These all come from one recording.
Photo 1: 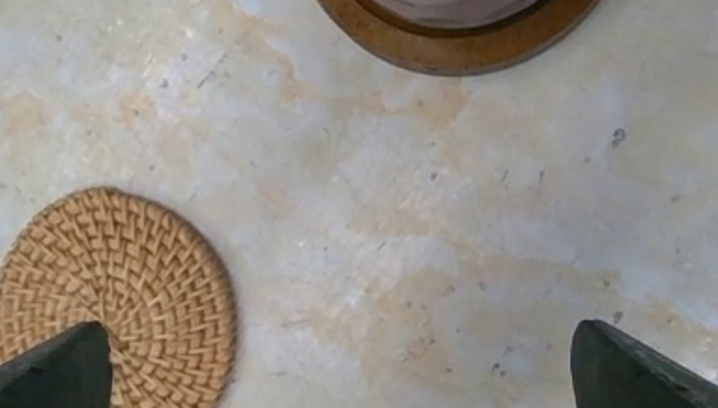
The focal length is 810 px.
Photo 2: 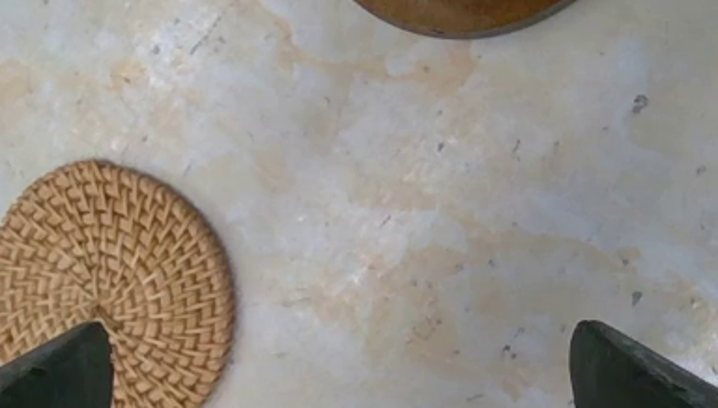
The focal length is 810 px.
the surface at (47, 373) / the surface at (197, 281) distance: 15.5 centimetres
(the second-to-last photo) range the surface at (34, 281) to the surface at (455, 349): 15.8 centimetres
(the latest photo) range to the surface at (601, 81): 23.8 centimetres
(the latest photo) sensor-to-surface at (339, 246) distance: 26.1 centimetres
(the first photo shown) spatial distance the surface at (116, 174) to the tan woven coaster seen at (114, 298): 4.5 centimetres
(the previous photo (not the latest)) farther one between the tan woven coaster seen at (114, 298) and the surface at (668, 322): the tan woven coaster seen at (114, 298)
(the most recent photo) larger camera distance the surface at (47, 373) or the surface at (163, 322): the surface at (163, 322)
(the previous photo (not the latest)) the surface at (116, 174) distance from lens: 29.8 centimetres
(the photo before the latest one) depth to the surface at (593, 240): 25.5 centimetres
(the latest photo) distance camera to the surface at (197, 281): 27.1 centimetres
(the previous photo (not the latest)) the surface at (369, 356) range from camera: 27.3 centimetres
